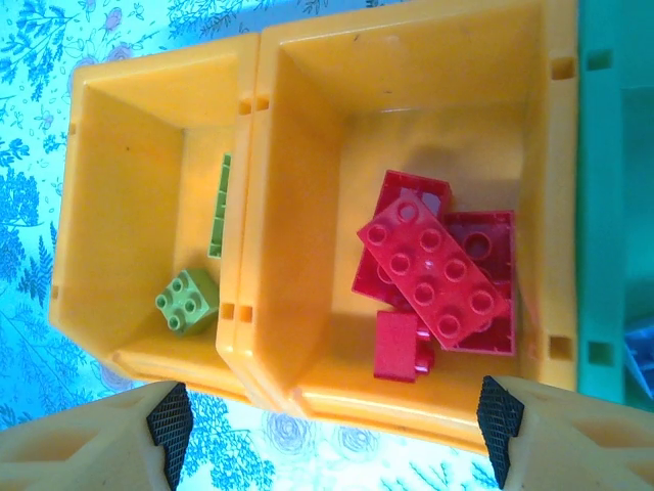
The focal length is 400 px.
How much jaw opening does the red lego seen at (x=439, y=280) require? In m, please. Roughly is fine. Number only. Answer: 0.03
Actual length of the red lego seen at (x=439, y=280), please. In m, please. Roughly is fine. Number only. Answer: 0.06
